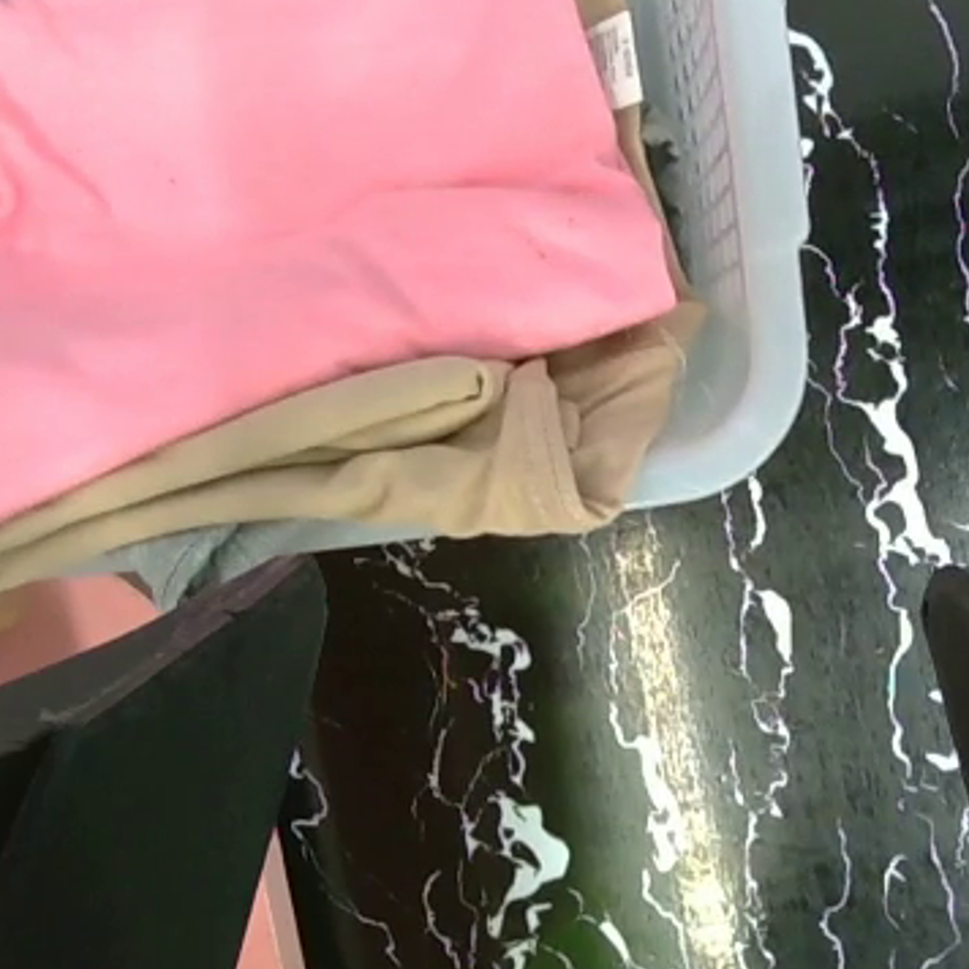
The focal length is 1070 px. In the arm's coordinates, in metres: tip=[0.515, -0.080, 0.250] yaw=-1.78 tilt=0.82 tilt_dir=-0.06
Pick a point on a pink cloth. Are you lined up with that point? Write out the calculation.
Pink cloth: pixel (281, 151)
Where the gripper would land if it went straight down: (704, 491)
Gap right in the picture: about -0.145 m
Gap up in the picture: about 0.101 m
Picture right, in the arm's axes = (cos(yaw), sin(yaw)) = (cos(-1.78), sin(-1.78)) = (-0.208, -0.978)
Picture up, in the arm's axes = (-sin(yaw), cos(yaw)) = (0.978, -0.208)
Move = gap right * picture right + gap up * picture up = -0.145 * (-0.208, -0.978) + 0.101 * (0.978, -0.208) = (0.129, 0.121) m
New position = tip + move = (0.515, -0.080) + (0.129, 0.121) = (0.644, 0.041) m
Length of the move = sqrt(0.129^2 + 0.121^2) = 0.177 m
Lined up (within 0.02 m)? 0.177 >= 0.02, so no
